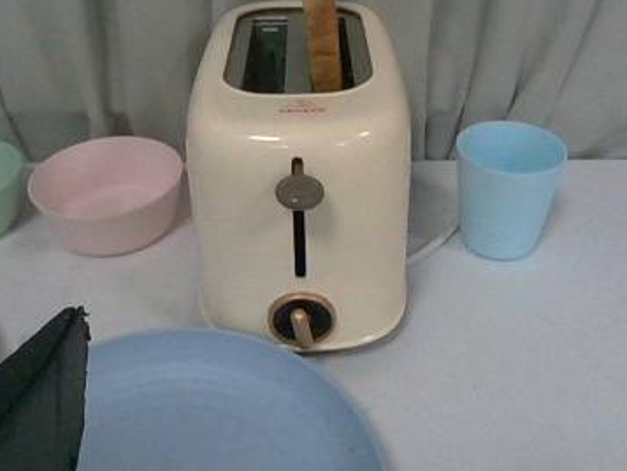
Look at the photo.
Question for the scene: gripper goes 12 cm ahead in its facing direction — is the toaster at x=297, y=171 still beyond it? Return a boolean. True
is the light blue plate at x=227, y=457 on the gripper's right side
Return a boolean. False
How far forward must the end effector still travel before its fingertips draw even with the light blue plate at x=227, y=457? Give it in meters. 0.163 m.
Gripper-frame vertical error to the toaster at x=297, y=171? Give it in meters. Down: 0.116 m.
